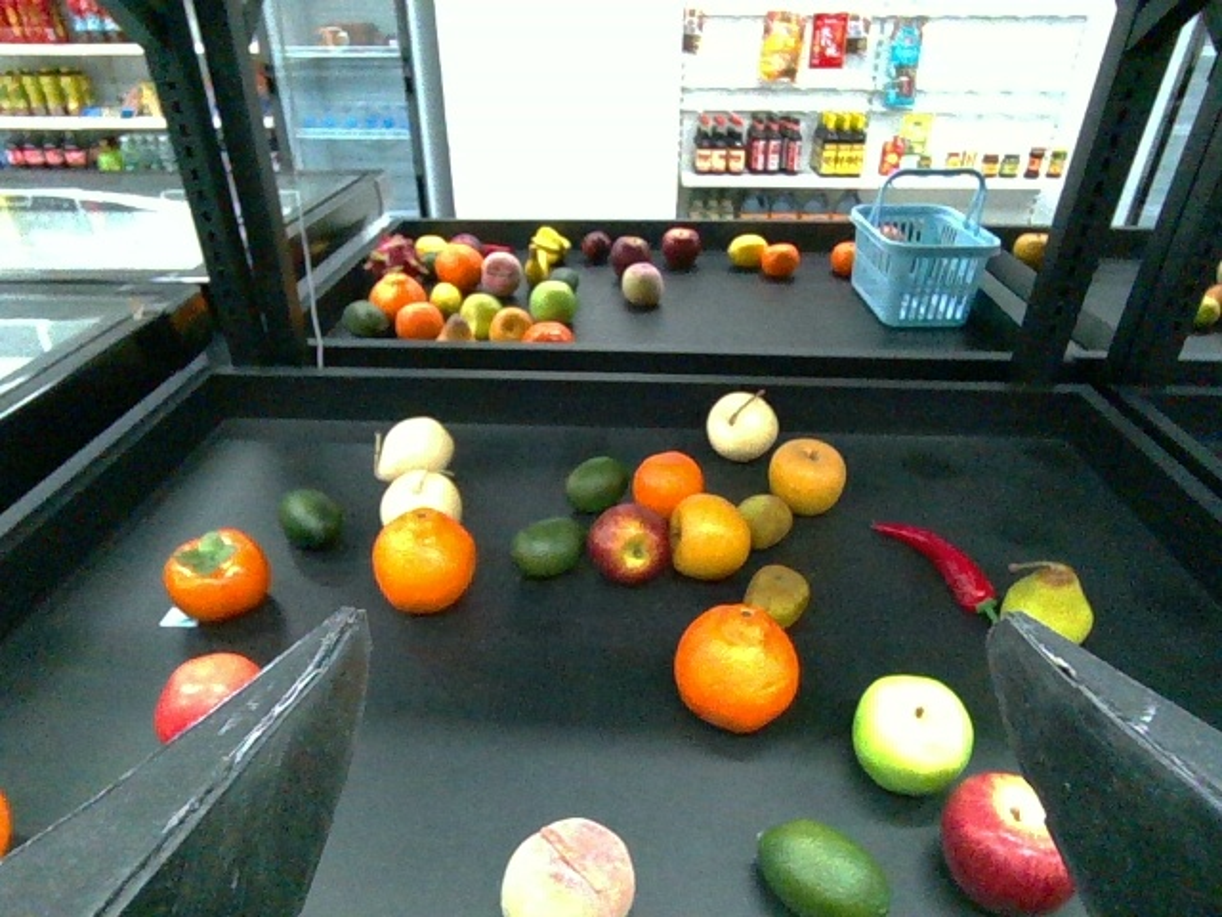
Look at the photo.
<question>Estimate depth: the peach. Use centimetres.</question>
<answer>roughly 44.6 centimetres</answer>
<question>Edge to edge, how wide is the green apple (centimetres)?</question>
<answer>roughly 8.5 centimetres</answer>
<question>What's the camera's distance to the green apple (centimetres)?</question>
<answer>roughly 53.8 centimetres</answer>
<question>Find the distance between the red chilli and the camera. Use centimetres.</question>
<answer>roughly 74.6 centimetres</answer>
